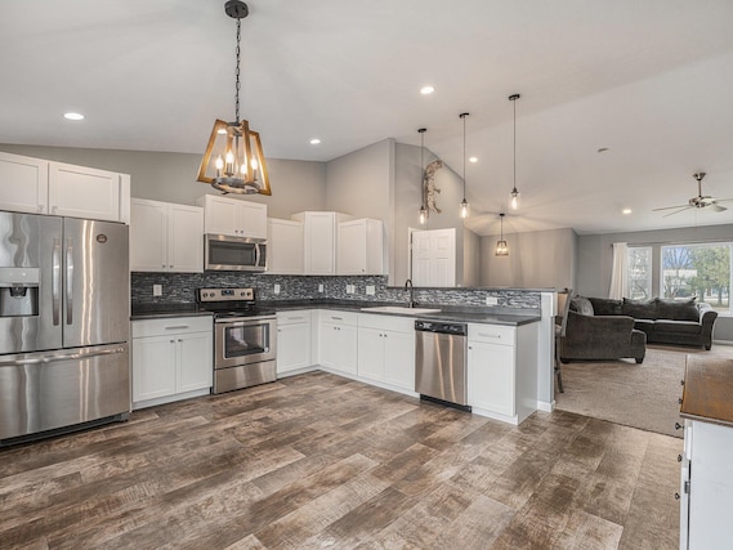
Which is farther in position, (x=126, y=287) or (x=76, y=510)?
(x=126, y=287)

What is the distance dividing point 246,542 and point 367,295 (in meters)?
3.66

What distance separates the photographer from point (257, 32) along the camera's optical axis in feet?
8.33

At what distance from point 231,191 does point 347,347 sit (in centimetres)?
275

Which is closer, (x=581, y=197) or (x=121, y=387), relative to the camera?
(x=121, y=387)

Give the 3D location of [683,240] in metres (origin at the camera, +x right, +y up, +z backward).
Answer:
(6.87, 0.75, -7.91)

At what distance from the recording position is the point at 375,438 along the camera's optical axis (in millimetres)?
2964

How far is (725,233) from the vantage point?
24.5ft

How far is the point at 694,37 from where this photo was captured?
286 centimetres

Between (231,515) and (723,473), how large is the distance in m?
2.15

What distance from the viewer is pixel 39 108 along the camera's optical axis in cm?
309

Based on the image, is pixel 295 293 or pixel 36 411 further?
pixel 295 293

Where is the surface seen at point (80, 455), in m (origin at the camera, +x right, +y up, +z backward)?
(-2.05, -1.30, -2.74)

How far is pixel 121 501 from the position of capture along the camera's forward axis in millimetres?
2167

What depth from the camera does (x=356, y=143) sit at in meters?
5.01

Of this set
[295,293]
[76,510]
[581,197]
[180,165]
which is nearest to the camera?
[76,510]

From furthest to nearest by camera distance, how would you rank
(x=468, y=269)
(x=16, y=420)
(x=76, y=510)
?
(x=468, y=269)
(x=16, y=420)
(x=76, y=510)

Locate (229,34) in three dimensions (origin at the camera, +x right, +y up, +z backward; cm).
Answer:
(-91, 160, -251)

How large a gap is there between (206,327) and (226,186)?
2.25 meters

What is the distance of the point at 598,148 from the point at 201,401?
19.3ft

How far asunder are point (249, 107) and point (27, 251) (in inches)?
84.6

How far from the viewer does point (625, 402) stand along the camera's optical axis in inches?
150

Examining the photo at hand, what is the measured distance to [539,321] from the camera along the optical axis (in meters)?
3.60
